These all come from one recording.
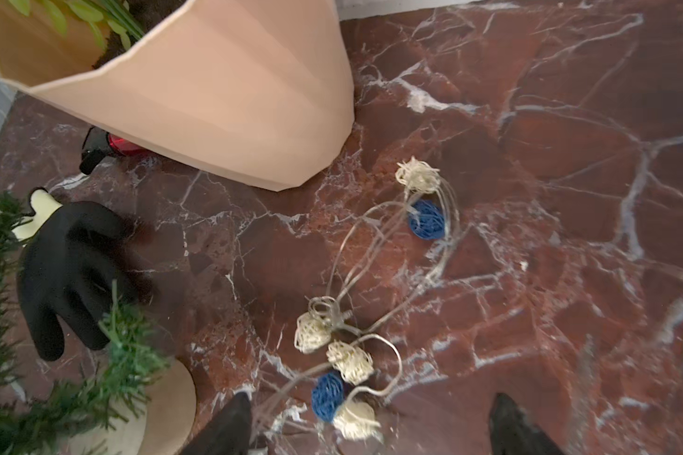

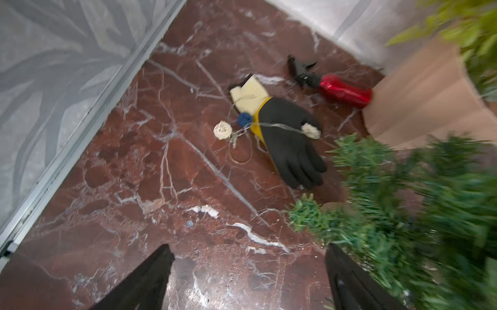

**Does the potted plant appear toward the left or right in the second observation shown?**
right

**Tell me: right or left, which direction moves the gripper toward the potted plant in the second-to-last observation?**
left

